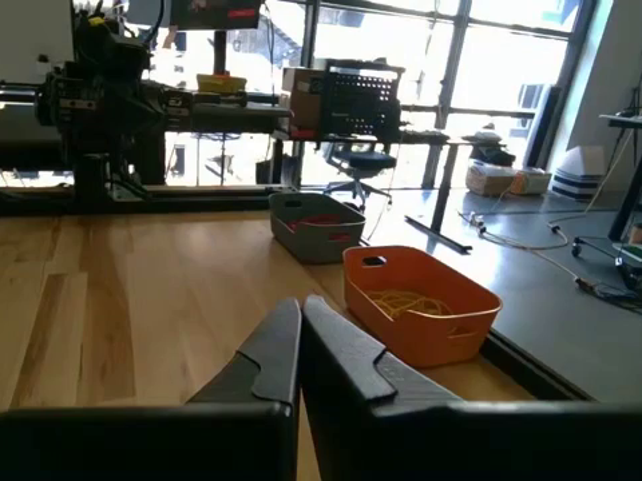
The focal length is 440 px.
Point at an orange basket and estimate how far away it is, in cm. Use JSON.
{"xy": [431, 340], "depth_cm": 36.8}
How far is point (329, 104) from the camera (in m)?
2.441
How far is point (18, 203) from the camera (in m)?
0.674
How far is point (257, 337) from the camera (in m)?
0.078
